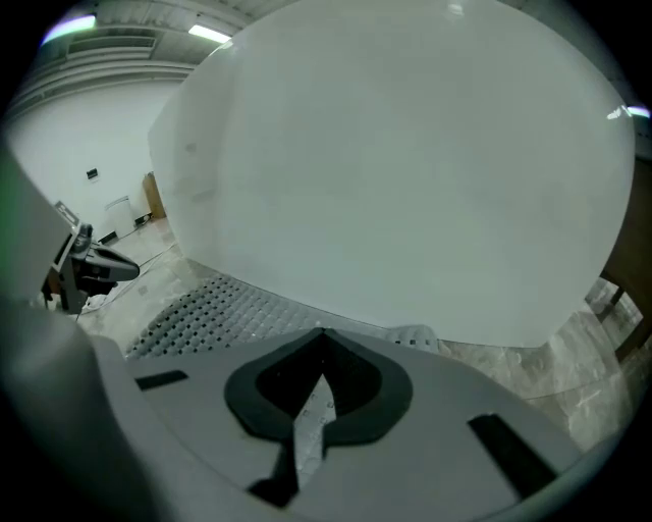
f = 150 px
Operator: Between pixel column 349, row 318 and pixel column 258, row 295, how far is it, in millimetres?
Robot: Around 238 millimetres.
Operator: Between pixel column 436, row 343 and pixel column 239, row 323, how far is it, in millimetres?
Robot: Around 415 millimetres.
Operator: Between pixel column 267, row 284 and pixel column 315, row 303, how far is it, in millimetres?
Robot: Around 140 millimetres.
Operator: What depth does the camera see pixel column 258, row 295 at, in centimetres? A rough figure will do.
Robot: Around 37 centimetres.
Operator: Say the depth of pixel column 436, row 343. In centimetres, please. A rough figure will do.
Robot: Around 24 centimetres.
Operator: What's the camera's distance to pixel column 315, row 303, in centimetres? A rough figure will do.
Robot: Around 34 centimetres.
